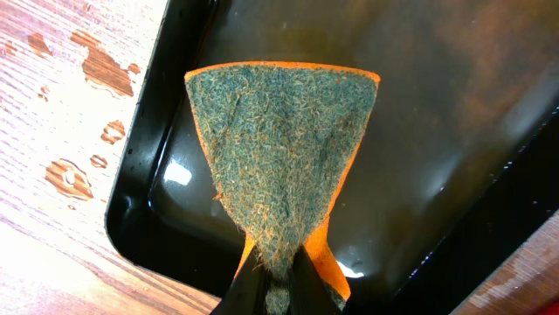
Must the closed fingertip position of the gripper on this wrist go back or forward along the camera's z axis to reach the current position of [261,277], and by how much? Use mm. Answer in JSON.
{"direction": "back", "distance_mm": 24}

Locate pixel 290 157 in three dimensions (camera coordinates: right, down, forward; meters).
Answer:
(0.003, 0.000, 0.085)

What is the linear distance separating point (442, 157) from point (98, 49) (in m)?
0.195

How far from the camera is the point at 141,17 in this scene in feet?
0.466

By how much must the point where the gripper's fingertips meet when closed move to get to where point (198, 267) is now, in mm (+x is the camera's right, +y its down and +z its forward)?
(-45, 28, 66)

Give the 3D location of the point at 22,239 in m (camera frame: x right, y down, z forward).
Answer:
(-0.184, 0.058, 0.200)

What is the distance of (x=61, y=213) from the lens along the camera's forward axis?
0.625 feet

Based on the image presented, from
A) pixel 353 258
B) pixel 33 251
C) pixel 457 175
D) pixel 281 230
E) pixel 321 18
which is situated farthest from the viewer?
pixel 33 251

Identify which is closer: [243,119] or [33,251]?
[243,119]

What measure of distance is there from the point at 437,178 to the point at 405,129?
3.6 cm

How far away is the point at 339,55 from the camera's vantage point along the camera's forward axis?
0.140 meters

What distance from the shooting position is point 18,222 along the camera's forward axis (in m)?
0.195

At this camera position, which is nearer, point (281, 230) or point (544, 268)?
point (281, 230)

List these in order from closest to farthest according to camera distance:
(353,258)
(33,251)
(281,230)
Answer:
(281,230) → (353,258) → (33,251)

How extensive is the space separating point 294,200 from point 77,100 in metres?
0.149

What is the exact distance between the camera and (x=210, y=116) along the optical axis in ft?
0.289

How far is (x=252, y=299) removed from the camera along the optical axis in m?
0.060

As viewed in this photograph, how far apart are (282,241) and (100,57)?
142 millimetres

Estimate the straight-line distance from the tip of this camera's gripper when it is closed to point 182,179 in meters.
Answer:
0.094

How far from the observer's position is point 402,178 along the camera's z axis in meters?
0.162

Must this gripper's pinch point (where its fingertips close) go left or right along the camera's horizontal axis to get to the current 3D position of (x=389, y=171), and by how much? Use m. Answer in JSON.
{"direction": "right", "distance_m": 0.064}

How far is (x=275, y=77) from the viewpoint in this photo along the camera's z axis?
0.086 meters

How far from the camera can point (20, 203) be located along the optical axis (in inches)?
7.44

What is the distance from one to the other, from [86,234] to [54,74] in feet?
0.353

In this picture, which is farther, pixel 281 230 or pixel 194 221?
pixel 194 221

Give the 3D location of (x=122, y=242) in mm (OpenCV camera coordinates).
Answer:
(-82, 44, 147)

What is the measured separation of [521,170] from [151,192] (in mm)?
203
